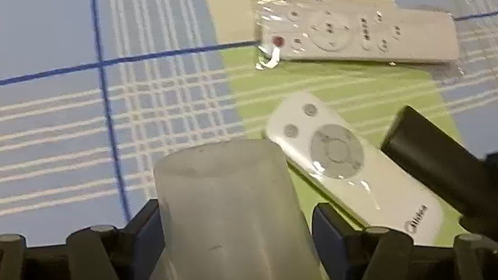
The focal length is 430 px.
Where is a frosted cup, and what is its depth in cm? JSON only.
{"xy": [239, 246], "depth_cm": 12.7}
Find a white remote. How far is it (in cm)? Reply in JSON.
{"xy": [344, 166], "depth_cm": 22.4}
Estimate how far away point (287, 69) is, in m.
0.263
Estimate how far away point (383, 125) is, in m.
0.258
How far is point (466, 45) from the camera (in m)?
0.308
